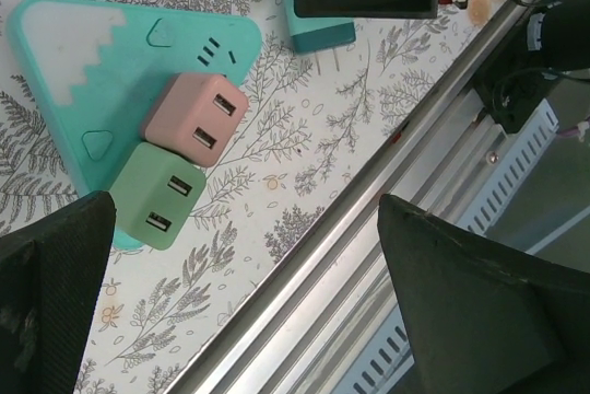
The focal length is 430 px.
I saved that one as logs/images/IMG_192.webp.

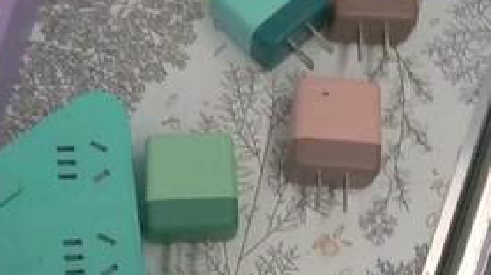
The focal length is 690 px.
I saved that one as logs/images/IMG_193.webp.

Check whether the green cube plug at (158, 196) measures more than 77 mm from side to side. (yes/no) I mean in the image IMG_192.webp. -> No.
